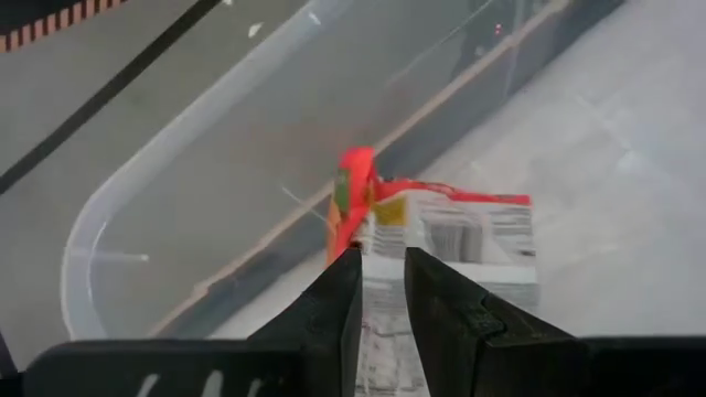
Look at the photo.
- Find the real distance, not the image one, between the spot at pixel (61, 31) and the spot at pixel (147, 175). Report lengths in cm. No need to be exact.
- 186 centimetres
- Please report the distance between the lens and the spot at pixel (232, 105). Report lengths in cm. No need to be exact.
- 10 centimetres
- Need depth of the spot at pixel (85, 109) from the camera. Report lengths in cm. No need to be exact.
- 135 centimetres
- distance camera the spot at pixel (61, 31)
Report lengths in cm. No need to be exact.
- 142 centimetres
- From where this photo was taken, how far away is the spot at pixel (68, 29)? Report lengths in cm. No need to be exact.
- 141 centimetres
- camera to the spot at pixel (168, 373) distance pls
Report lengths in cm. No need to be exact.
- 4 centimetres
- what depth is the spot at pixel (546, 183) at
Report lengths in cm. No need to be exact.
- 21 centimetres
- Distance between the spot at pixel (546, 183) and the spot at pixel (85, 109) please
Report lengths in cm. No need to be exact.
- 165 centimetres
